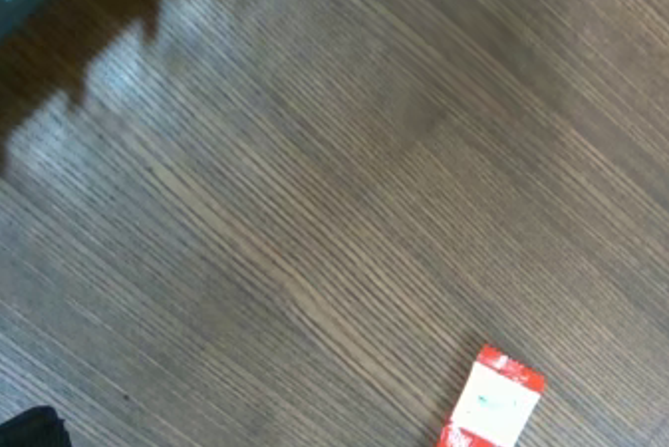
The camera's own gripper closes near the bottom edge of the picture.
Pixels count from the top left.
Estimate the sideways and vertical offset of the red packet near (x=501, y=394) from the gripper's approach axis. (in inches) 1.7 inches to the right; 4.2 inches down
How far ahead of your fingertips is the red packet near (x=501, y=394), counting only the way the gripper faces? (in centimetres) approx. 13.0 centimetres
